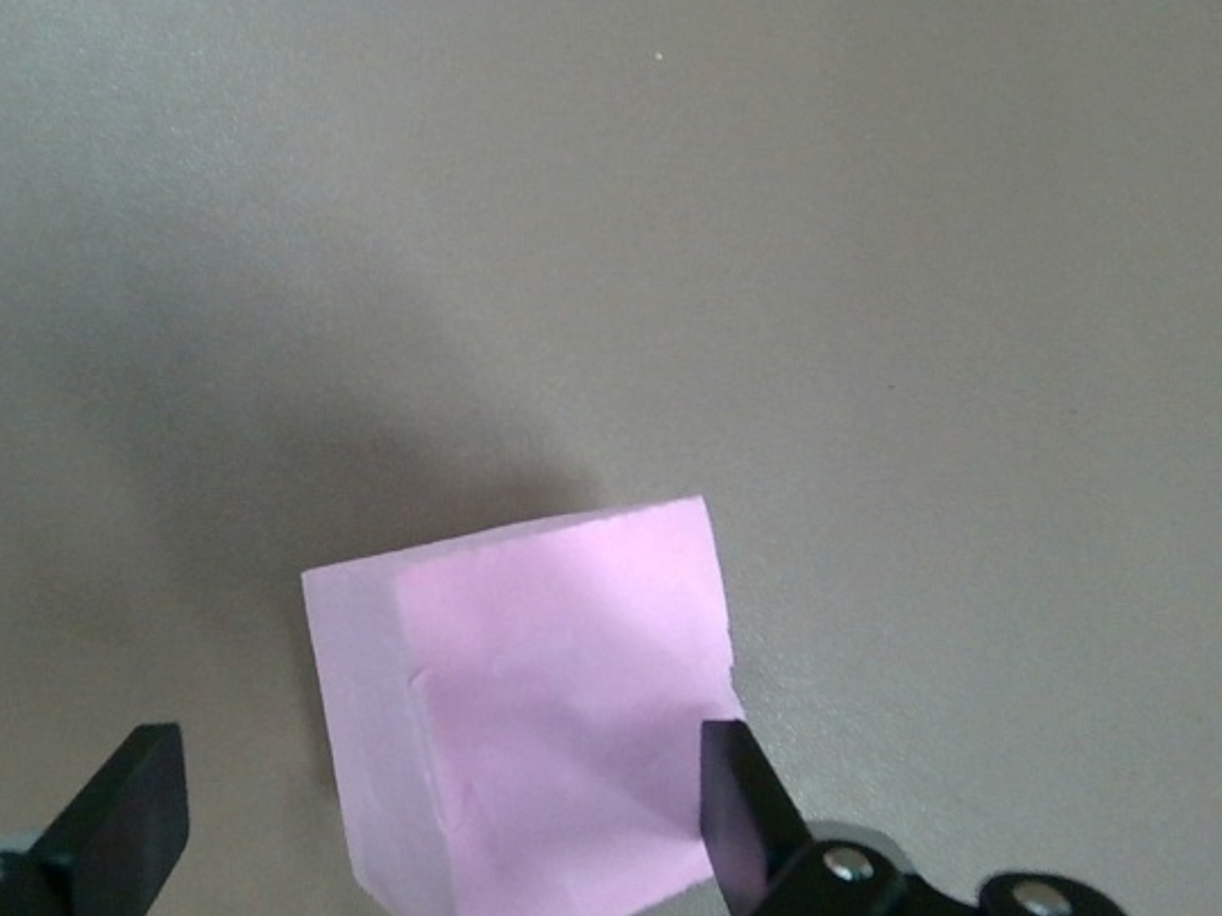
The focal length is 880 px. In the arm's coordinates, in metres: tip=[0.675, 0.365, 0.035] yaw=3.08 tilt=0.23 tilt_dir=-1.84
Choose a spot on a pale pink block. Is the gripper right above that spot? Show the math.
Pale pink block: pixel (524, 674)
Going straight down, the gripper lands at: (444, 735)
Offset right in the image ≈ 0.013 m
Offset up in the image ≈ 0.016 m
Image right, in the arm's axes = (cos(yaw), sin(yaw)) = (cos(3.08), sin(3.08)) = (-0.998, 0.062)
Image up, in the arm's axes = (-sin(yaw), cos(yaw)) = (-0.062, -0.998)
Move = offset right * image right + offset up * image up = 0.013 * (-0.998, 0.062) + 0.016 * (-0.062, -0.998) = (-0.014, -0.015) m
Goal = tip + move = (0.675, 0.365) + (-0.014, -0.015) = (0.661, 0.350) m
Length of the move = sqrt((-0.014)^2 + (-0.015)^2) = 0.021 m
Lined up (within 0.02 m)? 0.021 >= 0.02, so no
